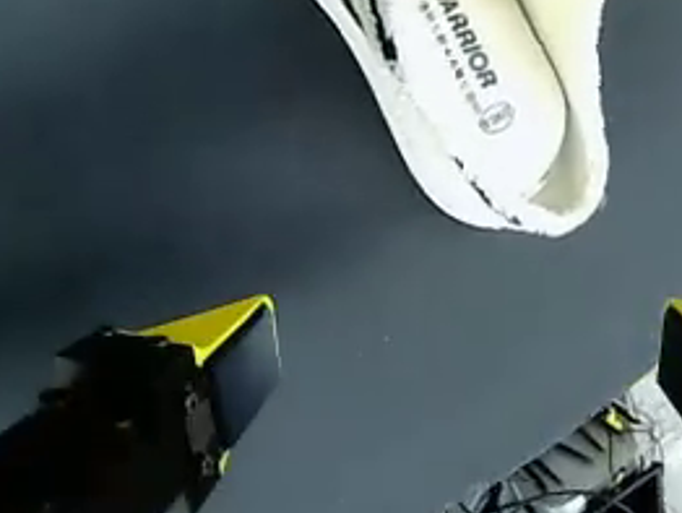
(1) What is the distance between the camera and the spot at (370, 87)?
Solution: 23.4 cm
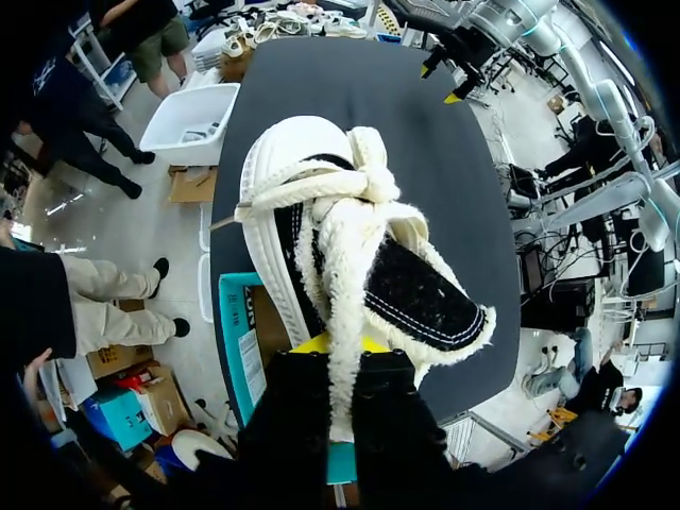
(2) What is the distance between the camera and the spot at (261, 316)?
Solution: 37.2 cm
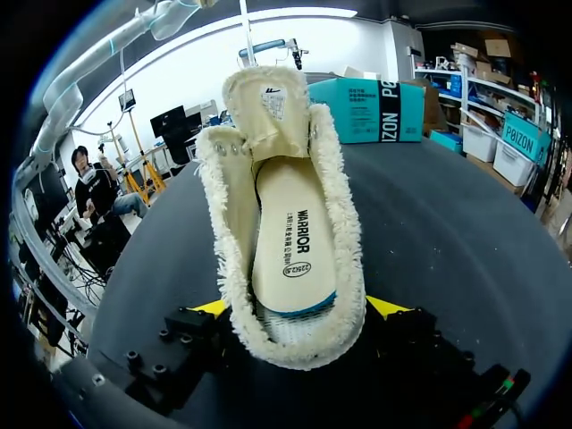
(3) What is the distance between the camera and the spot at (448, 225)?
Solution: 15.3 cm
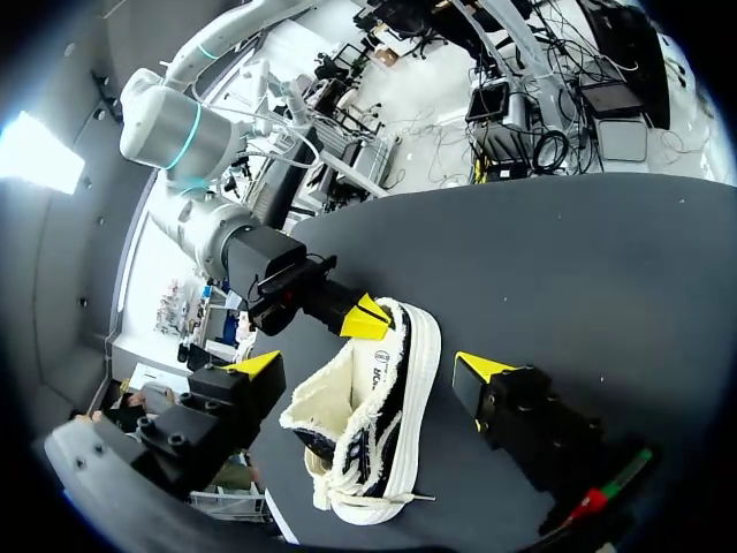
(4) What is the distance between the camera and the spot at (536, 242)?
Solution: 17.8 cm
